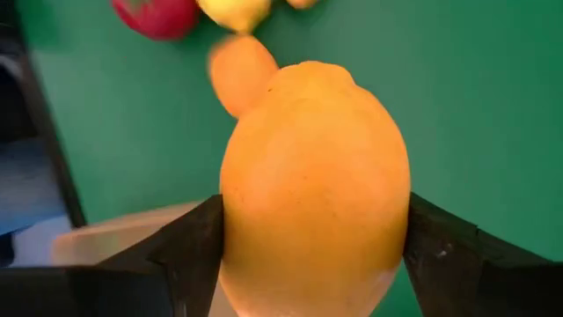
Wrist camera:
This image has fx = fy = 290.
[request] Is the lemon seen at (x=314, y=184) more distant from the camera than 4 cm? Return JSON.
[reply] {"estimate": true}
[request] Give me the range from the camera to the spot at pixel (x=518, y=45). I need it in cm. Roughly is fine. Return JSON.
[reply] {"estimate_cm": 25}
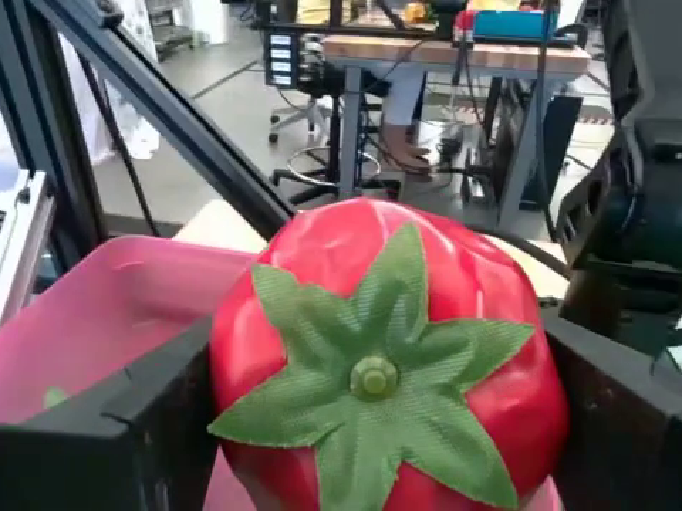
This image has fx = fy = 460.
[request] Is the red strawberry seen at (x=385, y=356) more distant from the camera than 20 cm? Return JSON.
[reply] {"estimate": false}
[request] Give me the range from the camera to the spot at pixel (x=237, y=338). I need it in cm. Roughly is fine. Return JSON.
[reply] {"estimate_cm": 8}
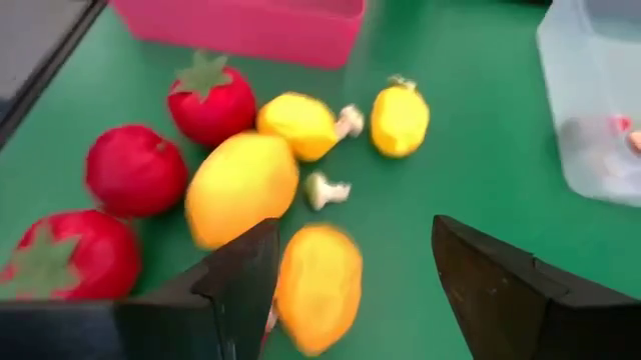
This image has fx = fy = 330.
[request] Is the spot at pixel (x=464, y=84) more distant from the camera than 80 cm? Return JSON.
[reply] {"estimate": false}
[request] Give me the range from the camera to the orange-yellow fruit seen at (x=318, y=285). I need it in cm. Roughly is fine. Return JSON.
[reply] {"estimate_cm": 20}
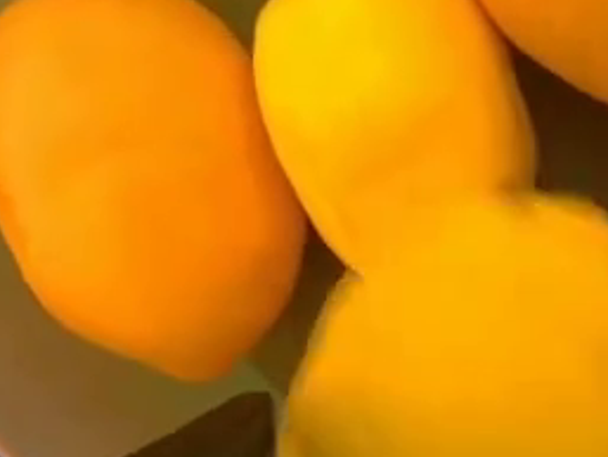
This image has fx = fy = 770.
[request] Is the yellow lemon seen at (x=488, y=455) more distant from the camera than 6 cm? Return JSON.
[reply] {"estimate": true}
[request] Give me the range from the camera to the spot at pixel (x=471, y=432). I need it in cm. Roughly is fine. Return JSON.
[reply] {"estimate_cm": 9}
